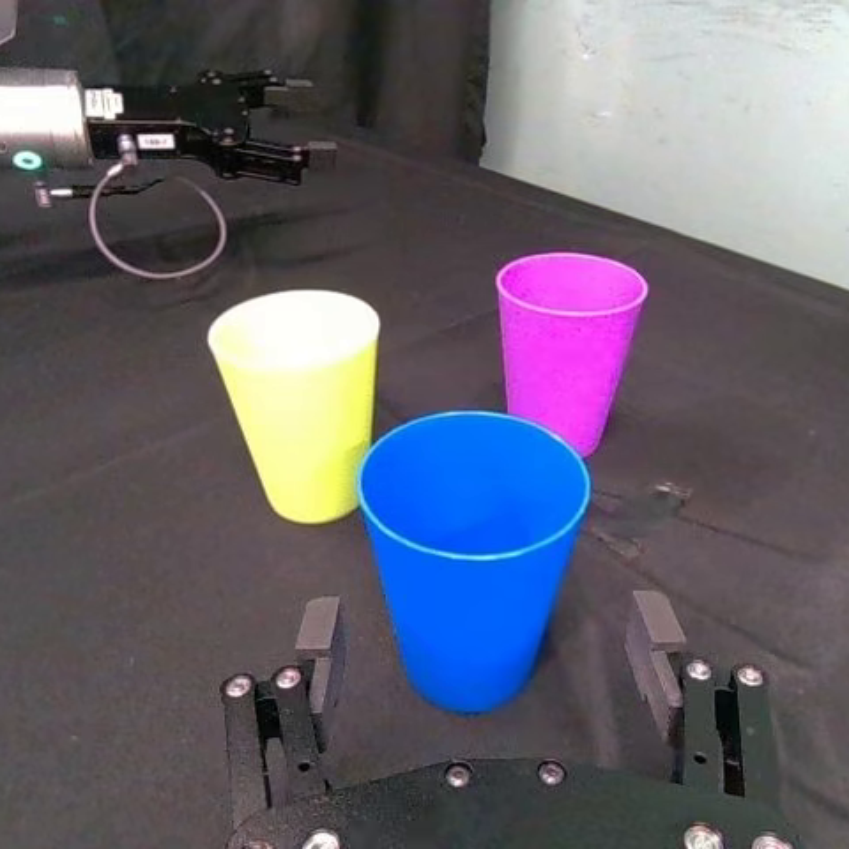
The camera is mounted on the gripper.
breadth of the yellow-green cup located at (299, 336) (centimeters) ... 5.1
breadth of the blue cup located at (473, 496) (centimeters) ... 5.5
approx. length of the yellow-green cup located at (299, 336) (centimeters) ... 9.5
longest side of the blue cup located at (473, 496) (centimeters) ... 9.0
camera range to the yellow-green cup located at (299, 336) (centimeters) ... 28.9
